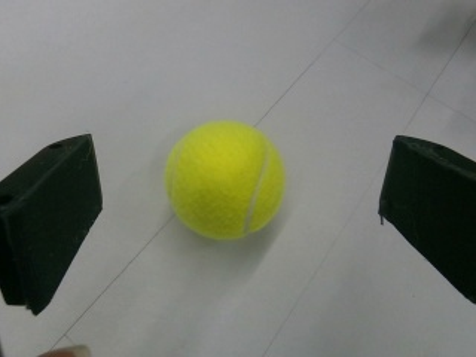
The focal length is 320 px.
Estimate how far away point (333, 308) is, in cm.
19.0
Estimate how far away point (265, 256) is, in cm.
20.0
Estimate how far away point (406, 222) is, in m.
0.085
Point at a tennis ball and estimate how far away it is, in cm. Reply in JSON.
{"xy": [225, 167], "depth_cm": 15.4}
